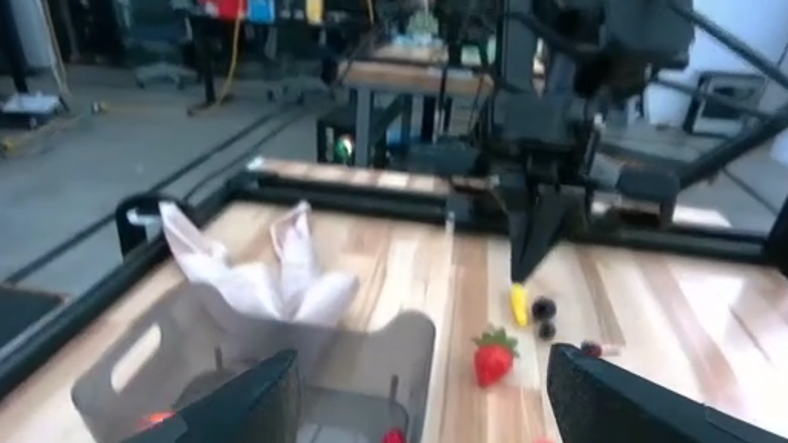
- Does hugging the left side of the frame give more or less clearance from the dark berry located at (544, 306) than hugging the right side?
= more
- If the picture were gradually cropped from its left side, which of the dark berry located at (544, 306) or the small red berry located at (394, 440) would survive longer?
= the dark berry
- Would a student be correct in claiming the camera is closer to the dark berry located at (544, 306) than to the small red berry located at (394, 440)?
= no
